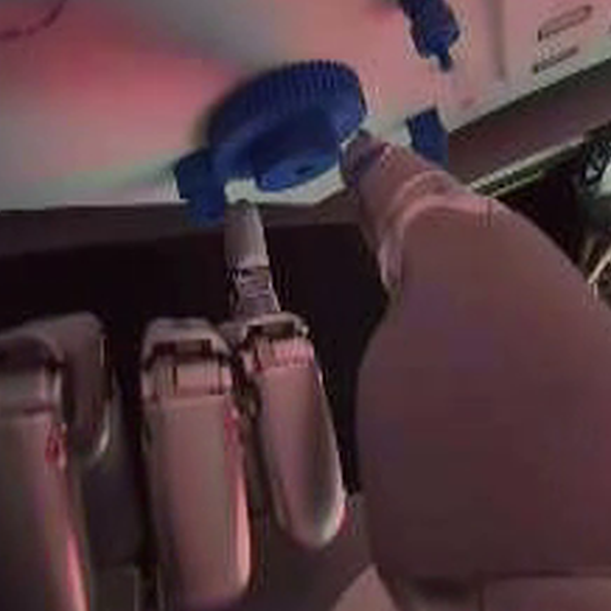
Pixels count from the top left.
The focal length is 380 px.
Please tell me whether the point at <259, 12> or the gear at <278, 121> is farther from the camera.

I think the gear at <278, 121>.

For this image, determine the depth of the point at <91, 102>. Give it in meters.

It's roughly 0.088m from the lens.

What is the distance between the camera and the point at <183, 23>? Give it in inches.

I'd say 3.0in.

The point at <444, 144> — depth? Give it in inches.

I'd say 7.3in.

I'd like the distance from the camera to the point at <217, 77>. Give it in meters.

It's about 0.102m away.

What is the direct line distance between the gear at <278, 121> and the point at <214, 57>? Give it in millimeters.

It comes to 31mm.

